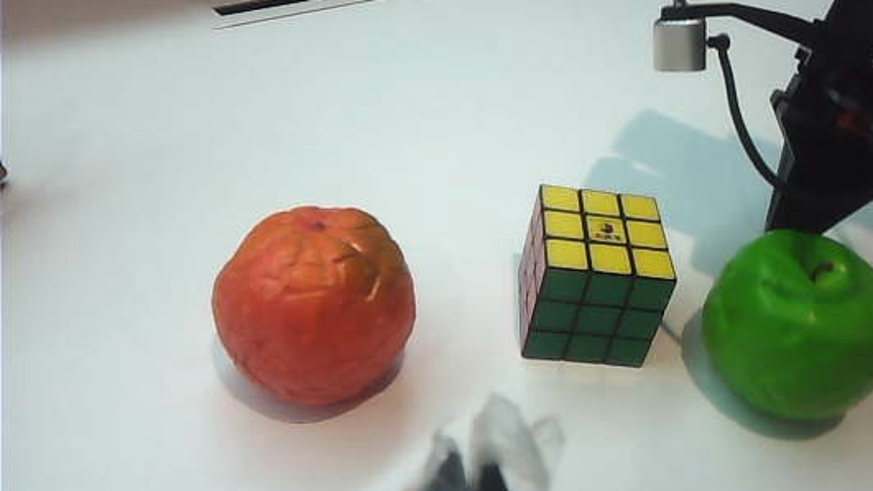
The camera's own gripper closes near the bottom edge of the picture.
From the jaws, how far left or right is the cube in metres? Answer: 0.031 m to the right
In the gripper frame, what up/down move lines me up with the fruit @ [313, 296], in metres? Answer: 0.080 m down
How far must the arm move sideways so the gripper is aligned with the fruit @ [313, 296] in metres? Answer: 0.071 m to the left
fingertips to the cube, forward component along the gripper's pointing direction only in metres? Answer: approximately 0.189 m
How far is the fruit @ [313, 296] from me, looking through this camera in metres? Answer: approximately 0.260 m
